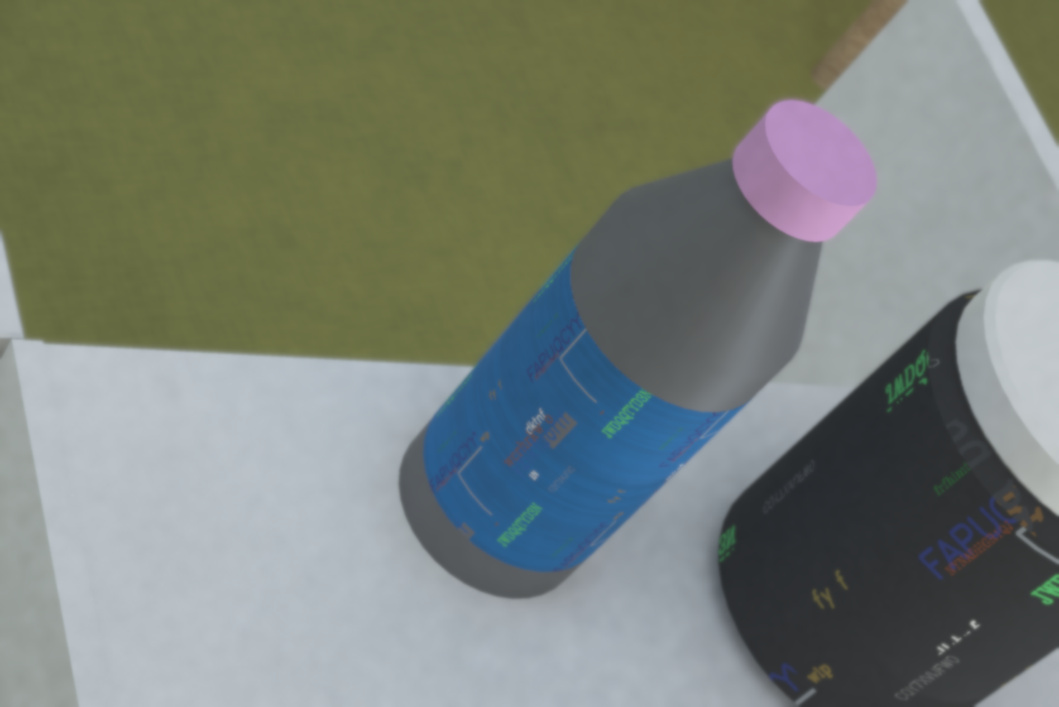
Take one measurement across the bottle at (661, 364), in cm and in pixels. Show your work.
Real size ≈ 5.5 cm
Endpoints: (562, 263), (722, 427)
Apparent size = √((722 - 562)² + (427 - 263)²) = 229 px
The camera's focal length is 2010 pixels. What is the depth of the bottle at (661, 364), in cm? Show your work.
Depth = focal length × real size / apparent size = 2010 × 5.5 / 229 = 48.3 cm
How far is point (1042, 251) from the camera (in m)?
0.804
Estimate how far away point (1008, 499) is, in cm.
49.1
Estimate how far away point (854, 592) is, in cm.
52.8
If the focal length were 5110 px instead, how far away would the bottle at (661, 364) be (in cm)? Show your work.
Depth = focal length × real size / apparent size = 5110 × 5.5 / 229 = 122.7 cm
